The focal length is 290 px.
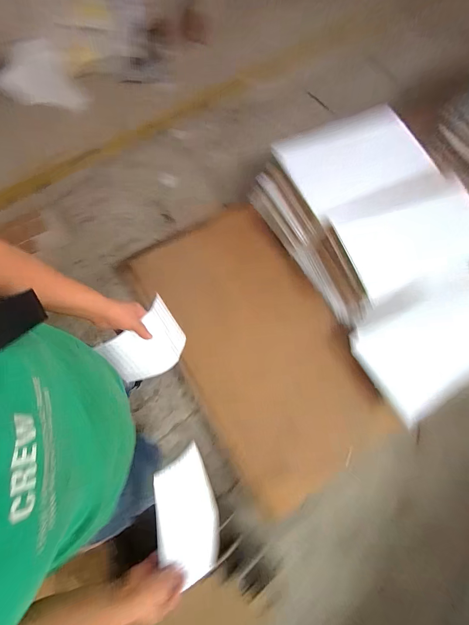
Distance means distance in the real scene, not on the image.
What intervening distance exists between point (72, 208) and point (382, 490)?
8.086 feet

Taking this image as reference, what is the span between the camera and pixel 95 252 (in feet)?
5.032

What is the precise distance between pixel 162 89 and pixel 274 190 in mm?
1616

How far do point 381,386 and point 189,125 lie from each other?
1978 millimetres

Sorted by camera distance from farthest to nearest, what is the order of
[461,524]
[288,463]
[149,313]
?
1. [461,524]
2. [288,463]
3. [149,313]

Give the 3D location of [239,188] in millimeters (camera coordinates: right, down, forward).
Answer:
(19, -796, 1822)

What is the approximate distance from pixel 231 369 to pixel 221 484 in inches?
19.25

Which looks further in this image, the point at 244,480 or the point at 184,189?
the point at 184,189

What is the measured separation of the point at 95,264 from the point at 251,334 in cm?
92.2

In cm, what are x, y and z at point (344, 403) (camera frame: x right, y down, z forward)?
(44.5, 37.4, 124.1)

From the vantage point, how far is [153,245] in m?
1.500

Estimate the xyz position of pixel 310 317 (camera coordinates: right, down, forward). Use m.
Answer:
(0.340, 0.017, 1.372)

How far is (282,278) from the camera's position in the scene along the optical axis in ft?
4.613

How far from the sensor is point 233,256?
1.475 m

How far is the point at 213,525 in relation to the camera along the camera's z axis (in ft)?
1.904

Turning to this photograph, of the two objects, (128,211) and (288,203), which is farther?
(128,211)

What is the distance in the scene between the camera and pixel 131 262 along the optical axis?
1476 mm

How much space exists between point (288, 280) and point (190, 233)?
60.2cm

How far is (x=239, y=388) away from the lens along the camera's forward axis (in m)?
1.377

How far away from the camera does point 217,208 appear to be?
162.5cm

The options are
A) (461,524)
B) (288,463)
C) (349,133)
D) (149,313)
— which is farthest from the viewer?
(461,524)

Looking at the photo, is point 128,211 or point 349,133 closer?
point 349,133

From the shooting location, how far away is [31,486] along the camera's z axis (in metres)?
0.186
